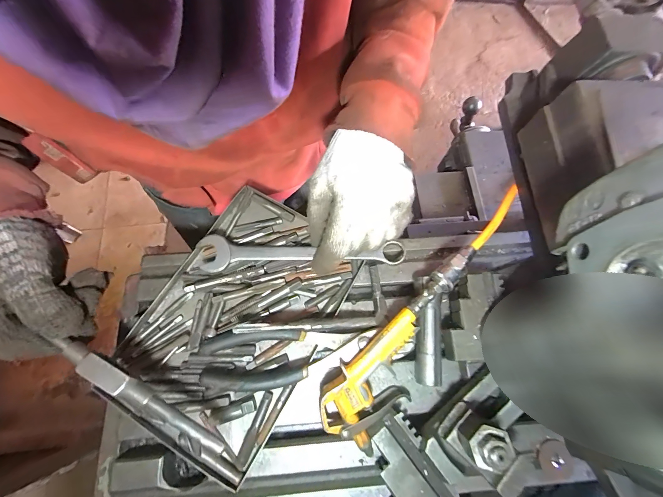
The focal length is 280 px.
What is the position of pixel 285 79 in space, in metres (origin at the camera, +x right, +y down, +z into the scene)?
(-0.034, -0.125, 0.211)

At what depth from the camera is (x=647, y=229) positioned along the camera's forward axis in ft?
0.458

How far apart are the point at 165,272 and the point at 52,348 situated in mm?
111

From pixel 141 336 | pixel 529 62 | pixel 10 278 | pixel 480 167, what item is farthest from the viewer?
pixel 529 62

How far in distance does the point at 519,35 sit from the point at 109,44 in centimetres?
211.8

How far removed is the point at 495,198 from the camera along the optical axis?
0.549 meters

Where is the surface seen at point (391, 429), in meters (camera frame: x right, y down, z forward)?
(0.055, 0.165, 0.260)

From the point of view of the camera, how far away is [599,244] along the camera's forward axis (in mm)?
165

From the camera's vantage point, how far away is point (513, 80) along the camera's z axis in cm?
33.9

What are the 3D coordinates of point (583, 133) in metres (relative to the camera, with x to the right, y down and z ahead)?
(0.196, -0.090, 0.222)

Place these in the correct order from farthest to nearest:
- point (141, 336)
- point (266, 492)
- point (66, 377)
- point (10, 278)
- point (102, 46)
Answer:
point (66, 377), point (141, 336), point (266, 492), point (10, 278), point (102, 46)

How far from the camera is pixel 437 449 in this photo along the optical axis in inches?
9.35

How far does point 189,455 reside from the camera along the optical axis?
0.252 m

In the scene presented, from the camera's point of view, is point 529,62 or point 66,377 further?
point 529,62

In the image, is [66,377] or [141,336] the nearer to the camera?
[141,336]

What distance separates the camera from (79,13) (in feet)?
0.481

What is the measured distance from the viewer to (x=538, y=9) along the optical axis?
1.551 m

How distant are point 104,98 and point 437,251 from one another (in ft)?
1.090

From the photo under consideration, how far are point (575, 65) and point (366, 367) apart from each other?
0.339 meters

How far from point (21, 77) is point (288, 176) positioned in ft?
0.831

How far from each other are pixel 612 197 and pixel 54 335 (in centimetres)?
39.7

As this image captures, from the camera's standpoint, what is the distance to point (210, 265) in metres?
0.289

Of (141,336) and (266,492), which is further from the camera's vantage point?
(141,336)
